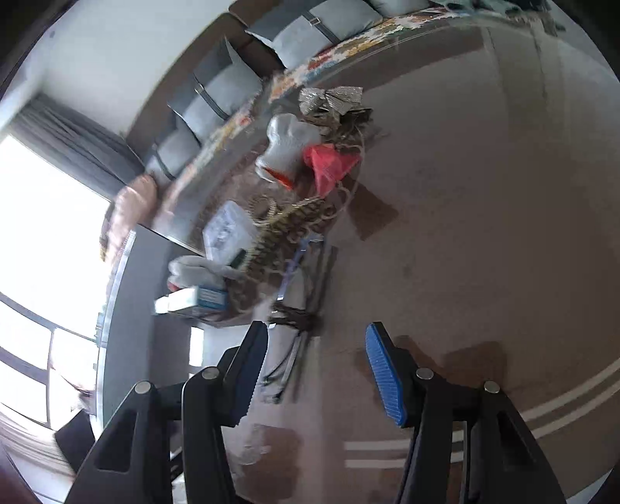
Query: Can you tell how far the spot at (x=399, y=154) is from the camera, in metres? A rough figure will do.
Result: Its depth is about 0.18m.
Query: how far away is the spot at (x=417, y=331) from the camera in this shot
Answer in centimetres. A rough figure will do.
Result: That's 12cm.
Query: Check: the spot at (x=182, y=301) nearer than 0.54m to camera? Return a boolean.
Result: True
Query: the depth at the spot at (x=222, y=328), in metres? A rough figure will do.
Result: I'd estimate 0.23m.
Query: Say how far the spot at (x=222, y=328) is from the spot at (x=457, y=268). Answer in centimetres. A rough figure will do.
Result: The distance is about 22cm.
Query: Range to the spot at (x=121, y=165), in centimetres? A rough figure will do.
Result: Estimated at 134cm.
